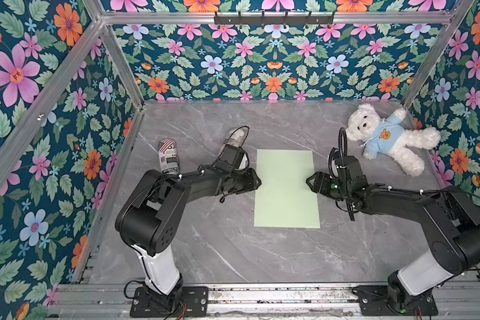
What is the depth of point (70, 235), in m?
0.844
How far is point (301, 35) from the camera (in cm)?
102.7
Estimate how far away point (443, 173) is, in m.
1.033
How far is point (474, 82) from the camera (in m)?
0.884
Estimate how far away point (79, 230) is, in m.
0.878
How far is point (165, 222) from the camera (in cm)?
48.4
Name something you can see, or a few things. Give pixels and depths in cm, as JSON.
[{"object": "black hook rail", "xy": [239, 20], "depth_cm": 93.6}, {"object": "white teddy bear blue hoodie", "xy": [377, 134], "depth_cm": 102.5}]
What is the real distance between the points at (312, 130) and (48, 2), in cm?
94.0
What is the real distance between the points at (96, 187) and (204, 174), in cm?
55.1
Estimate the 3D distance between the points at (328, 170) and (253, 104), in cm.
52.5
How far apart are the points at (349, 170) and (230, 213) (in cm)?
41.4
